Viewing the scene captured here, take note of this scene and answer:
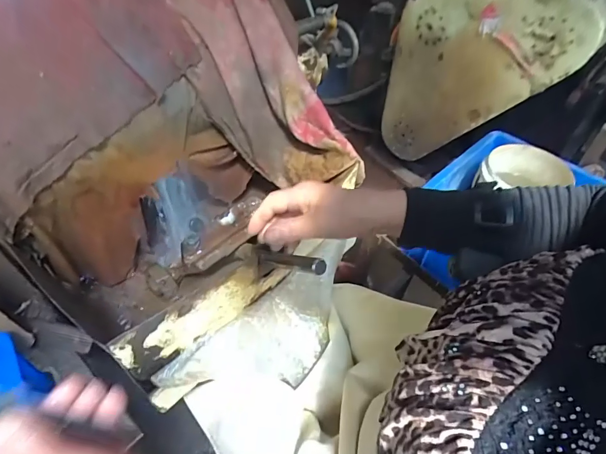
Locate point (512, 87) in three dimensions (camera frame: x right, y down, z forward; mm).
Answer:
(690, -461, 1279)

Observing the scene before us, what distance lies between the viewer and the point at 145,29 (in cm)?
53.3

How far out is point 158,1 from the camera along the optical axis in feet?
1.80

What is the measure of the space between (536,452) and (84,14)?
61.9 centimetres

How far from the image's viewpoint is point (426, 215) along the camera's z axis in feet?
1.24

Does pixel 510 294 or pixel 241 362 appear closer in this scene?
pixel 510 294

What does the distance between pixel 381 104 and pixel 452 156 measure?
115.9 cm

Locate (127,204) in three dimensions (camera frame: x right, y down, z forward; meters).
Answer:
(-0.275, -0.035, 0.610)

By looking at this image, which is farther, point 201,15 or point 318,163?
point 318,163

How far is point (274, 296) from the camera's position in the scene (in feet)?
1.97

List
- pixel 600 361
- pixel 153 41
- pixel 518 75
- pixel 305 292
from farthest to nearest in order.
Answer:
1. pixel 518 75
2. pixel 305 292
3. pixel 153 41
4. pixel 600 361

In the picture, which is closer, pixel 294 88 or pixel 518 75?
pixel 294 88

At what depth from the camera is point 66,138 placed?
495mm

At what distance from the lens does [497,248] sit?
376mm

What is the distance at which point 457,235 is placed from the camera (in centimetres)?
37.6

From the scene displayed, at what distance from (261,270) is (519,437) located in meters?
0.40

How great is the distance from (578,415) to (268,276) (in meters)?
0.43

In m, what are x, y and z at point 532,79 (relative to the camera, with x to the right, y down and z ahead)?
(0.700, -0.449, 1.186)

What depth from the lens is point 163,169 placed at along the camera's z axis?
621 millimetres

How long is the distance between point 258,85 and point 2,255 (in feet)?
1.51

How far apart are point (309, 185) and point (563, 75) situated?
1.14 m

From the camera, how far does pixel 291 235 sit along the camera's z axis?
1.263 ft

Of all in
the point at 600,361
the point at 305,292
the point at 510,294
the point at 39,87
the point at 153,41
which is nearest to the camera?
the point at 600,361
